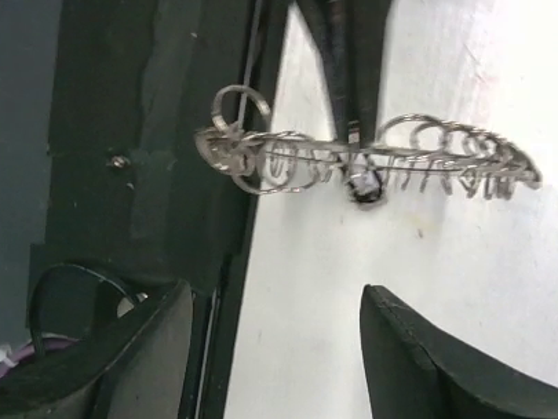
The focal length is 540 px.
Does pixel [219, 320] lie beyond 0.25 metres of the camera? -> Yes
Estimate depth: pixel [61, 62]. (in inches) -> About 15.0 inches from the camera.
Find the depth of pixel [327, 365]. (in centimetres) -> Estimated at 36.2 centimetres.
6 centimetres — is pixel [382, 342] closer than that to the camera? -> No
